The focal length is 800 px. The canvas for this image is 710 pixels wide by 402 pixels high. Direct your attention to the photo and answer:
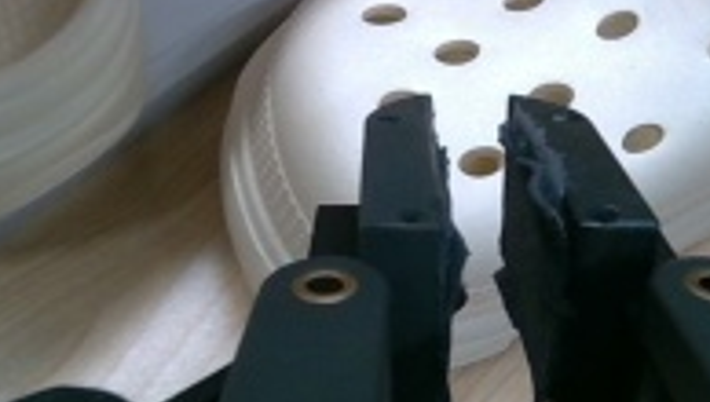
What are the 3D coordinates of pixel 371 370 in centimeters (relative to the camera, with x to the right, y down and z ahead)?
(0.1, 1.3, 6.2)

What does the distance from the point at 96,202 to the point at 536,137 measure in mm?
142

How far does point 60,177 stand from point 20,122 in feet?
0.081

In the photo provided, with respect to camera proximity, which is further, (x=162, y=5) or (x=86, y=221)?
(x=162, y=5)

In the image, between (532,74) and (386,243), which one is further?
(532,74)

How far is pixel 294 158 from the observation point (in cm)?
15.6

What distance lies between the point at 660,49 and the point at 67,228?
0.145 m

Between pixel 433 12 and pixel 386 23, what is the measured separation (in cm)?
1.0

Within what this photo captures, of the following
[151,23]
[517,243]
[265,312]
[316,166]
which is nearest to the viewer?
[265,312]

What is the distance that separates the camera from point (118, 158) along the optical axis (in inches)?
8.24

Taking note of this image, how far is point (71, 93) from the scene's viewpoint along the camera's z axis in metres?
0.157

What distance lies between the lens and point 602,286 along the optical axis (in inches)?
2.92

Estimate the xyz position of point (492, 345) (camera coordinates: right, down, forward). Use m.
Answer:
(0.033, 0.034, 0.190)

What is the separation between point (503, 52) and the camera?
0.162 metres

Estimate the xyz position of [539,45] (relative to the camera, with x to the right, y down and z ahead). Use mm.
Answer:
(39, -33, 163)

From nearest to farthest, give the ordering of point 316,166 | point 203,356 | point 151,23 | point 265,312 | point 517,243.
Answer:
point 265,312 < point 517,243 < point 316,166 < point 203,356 < point 151,23

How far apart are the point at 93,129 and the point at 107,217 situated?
0.037m

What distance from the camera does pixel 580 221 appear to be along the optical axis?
7.3cm

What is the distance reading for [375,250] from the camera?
0.075 meters

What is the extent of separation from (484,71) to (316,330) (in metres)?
0.104

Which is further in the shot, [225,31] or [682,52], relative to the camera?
[225,31]

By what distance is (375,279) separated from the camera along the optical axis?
7.1 centimetres

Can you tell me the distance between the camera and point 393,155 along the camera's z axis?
3.39 inches
